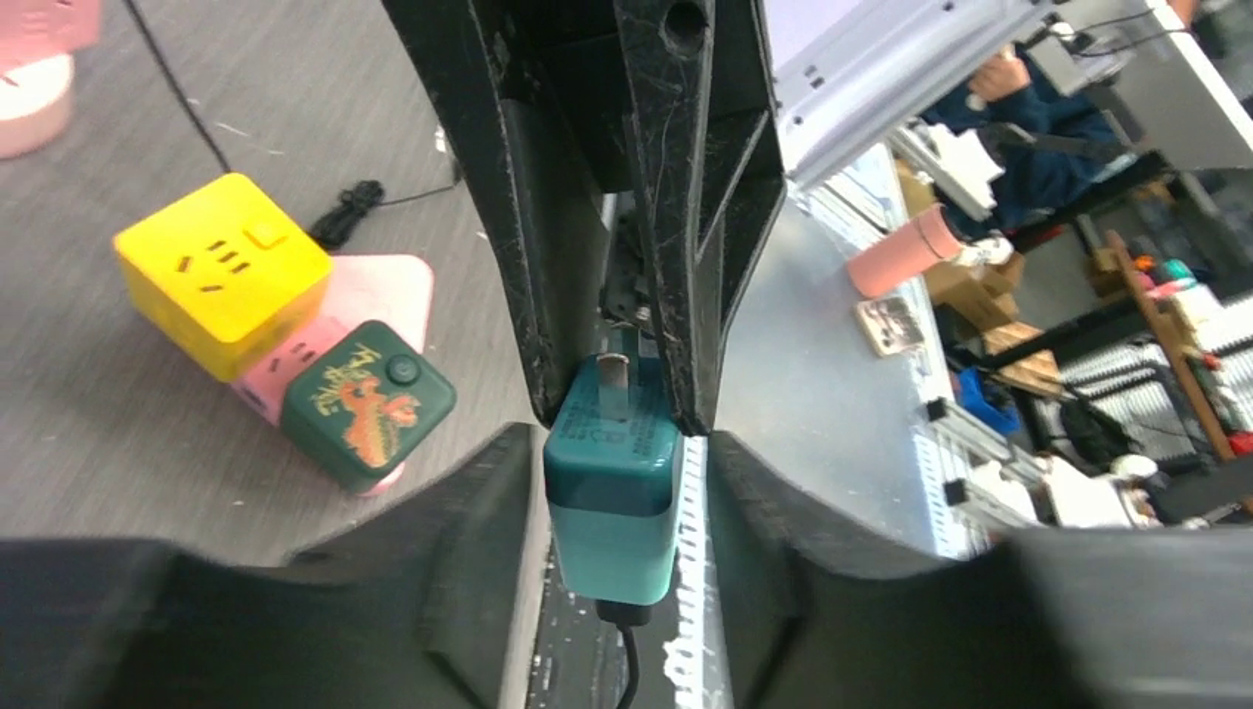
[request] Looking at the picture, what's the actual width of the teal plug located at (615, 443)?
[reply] 2.6 centimeters
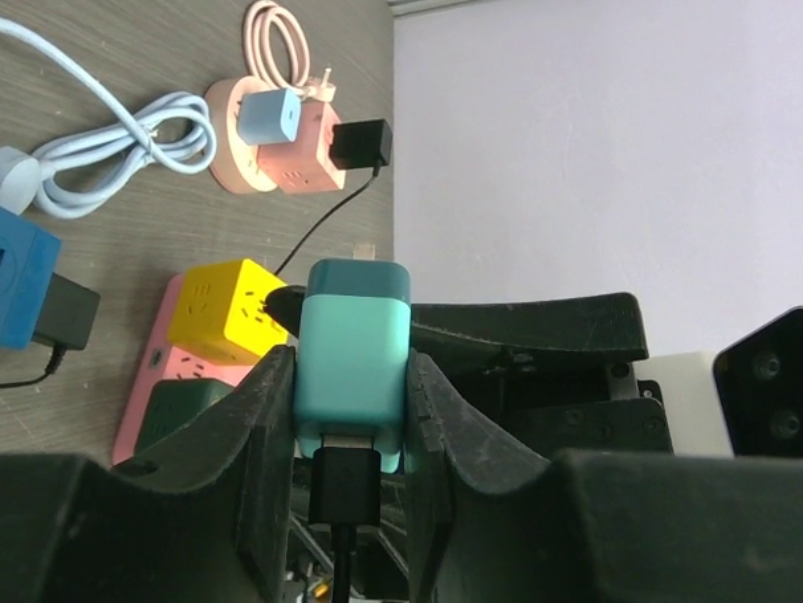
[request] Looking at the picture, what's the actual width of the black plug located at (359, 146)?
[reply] 5.2 centimeters
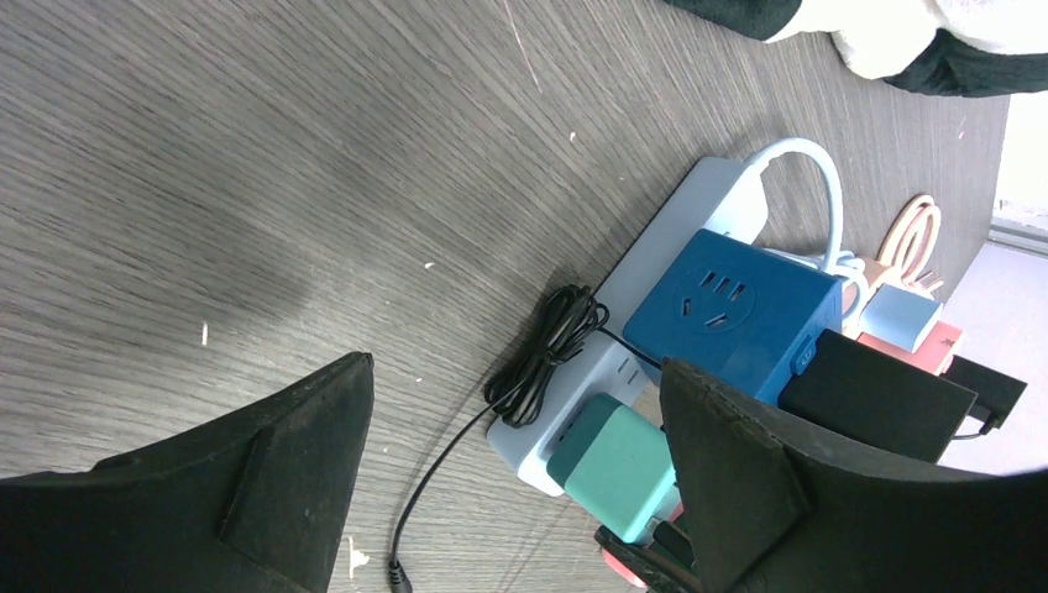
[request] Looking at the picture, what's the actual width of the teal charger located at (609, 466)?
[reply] 5.0 centimeters
